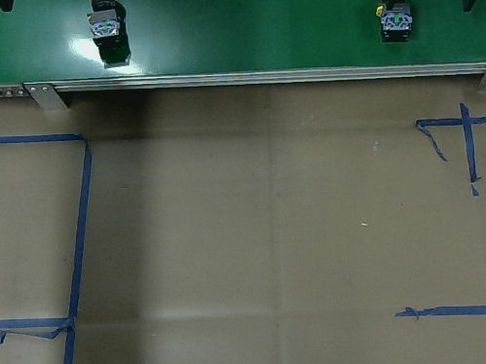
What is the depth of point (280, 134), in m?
0.879
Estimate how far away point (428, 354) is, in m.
0.762
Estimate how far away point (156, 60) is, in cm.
85.9
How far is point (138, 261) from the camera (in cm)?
82.5
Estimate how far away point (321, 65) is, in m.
0.845
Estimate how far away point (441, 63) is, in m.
0.838
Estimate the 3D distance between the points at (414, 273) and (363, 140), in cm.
17.8
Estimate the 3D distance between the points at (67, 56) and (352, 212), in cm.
40.9
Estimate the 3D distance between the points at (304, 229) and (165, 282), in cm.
17.9
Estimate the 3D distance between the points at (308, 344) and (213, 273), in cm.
13.7
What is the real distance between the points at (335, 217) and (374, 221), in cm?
4.8
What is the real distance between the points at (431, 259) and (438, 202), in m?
0.071
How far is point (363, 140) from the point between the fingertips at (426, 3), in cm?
18.6
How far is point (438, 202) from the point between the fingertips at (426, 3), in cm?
24.2
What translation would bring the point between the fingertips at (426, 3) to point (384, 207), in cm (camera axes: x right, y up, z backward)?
-4.7, -24.6, -1.9
